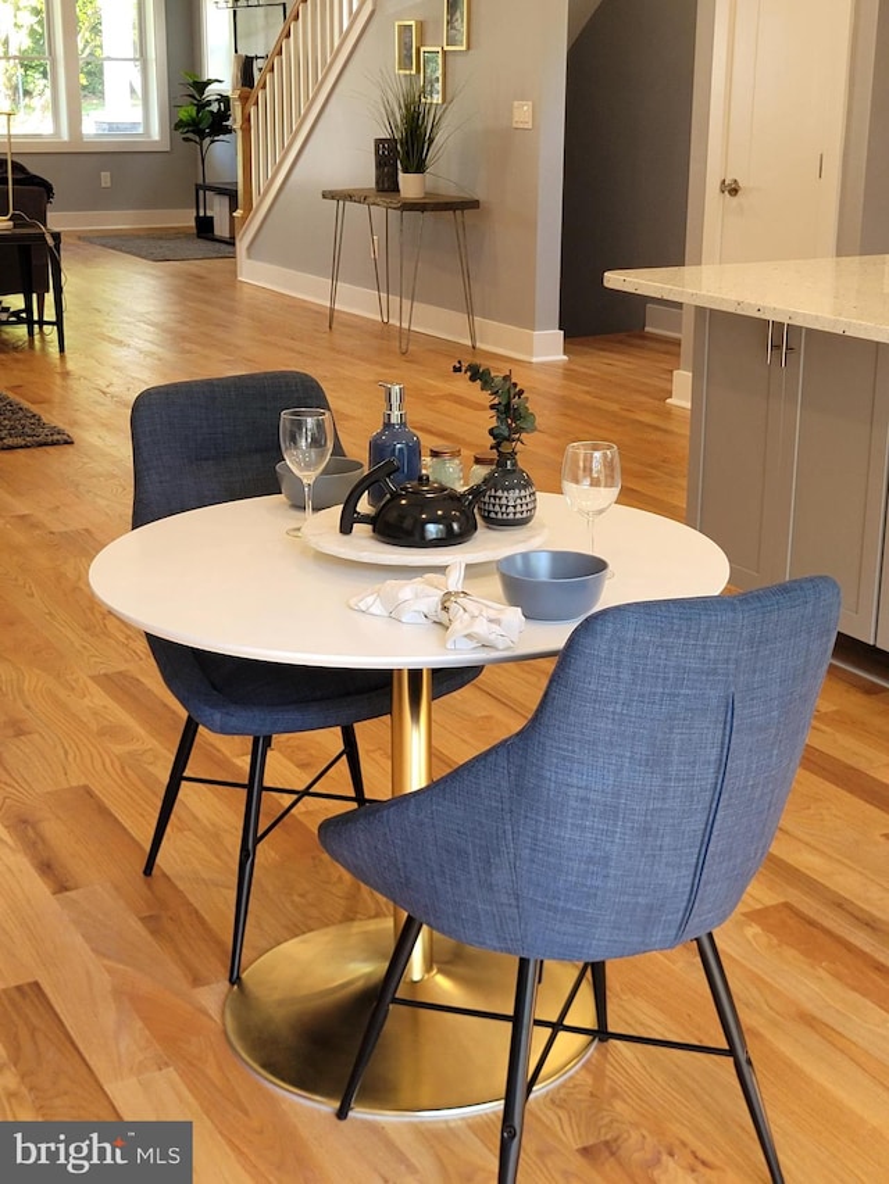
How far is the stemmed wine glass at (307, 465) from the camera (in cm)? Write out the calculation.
Opposite edges: (307, 408), (306, 519)
Physical size ~ 15.7 cm
Apparent size = sqrt((307 - 306)**2 + (519 - 408)**2) = 111 px
Focal length ~ 1480 px
Depth = focal length * physical size / apparent size = 1480 * 15.7 / 111 = 209.3 cm
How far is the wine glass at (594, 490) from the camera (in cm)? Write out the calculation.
Opposite edges: (592, 441), (592, 552)
Physical size ~ 14.8 cm
Apparent size = 552 - 441 = 111 px
Depth = focal length * physical size / apparent size = 1480 * 14.8 / 111 = 197.3 cm
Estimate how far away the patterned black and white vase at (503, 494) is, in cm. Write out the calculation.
Opposite edges: (507, 451), (507, 528)
Physical size ~ 10.6 cm
Apparent size = 528 - 451 = 77 px
Depth = focal length * physical size / apparent size = 1480 * 10.6 / 77 = 203.7 cm
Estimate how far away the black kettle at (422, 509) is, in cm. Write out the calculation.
Opposite edges: (343, 502), (477, 528)
Physical size ~ 18.2 cm
Apparent size = sqrt((477 - 343)**2 + (528 - 502)**2) = 136 px
Depth = focal length * physical size / apparent size = 1480 * 18.2 / 136 = 198.1 cm
